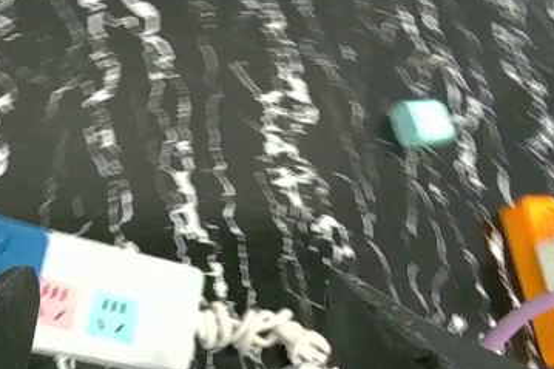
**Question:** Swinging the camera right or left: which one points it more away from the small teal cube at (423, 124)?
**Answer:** Left

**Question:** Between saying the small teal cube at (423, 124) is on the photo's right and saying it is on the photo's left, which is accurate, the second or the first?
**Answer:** The first

